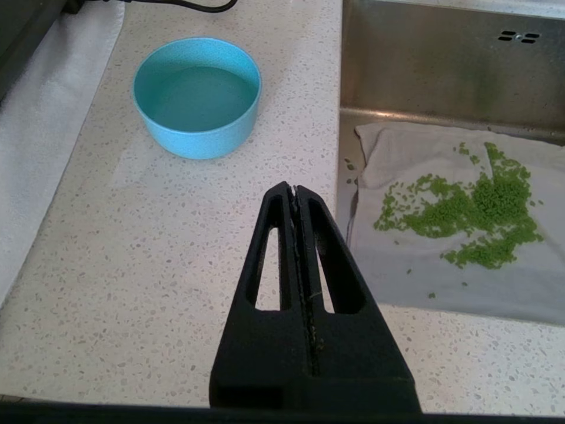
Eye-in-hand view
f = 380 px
In the real scene, the surface at (206, 166) and the blue bowl at (197, 97) are separated by 2.9 in, point to point.
Measured from the camera, the surface at (93, 180) is 13.5 in away.
The surface at (176, 188) appears at a camera distance of 13.8 in.
The blue bowl at (197, 97) lies at roughly 14.7 in from the camera.
